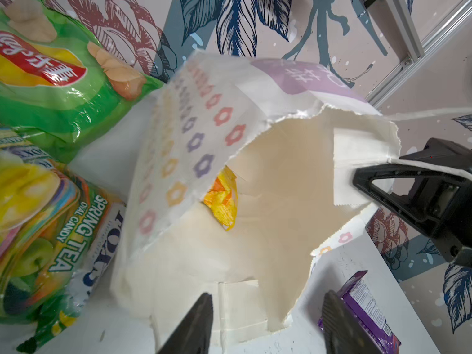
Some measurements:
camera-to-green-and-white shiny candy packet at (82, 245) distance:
161 millimetres
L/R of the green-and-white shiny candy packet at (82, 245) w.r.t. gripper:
left
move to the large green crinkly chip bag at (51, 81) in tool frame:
203 millimetres to the left, 78 millimetres up, 159 millimetres forward
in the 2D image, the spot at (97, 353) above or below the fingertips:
below
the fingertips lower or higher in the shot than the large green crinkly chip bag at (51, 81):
lower
